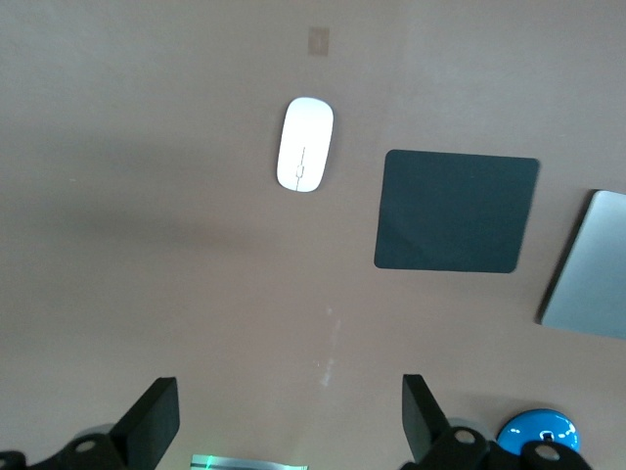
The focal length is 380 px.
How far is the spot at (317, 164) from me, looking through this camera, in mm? Its depth is about 466 mm.
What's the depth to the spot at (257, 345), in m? That's 0.561 m.
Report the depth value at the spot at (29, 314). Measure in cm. Its depth is about 52.9 cm.
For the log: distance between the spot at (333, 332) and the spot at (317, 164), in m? Close to 0.249 m.
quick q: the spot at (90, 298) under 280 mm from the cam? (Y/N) N
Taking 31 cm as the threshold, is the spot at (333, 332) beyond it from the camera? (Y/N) Y
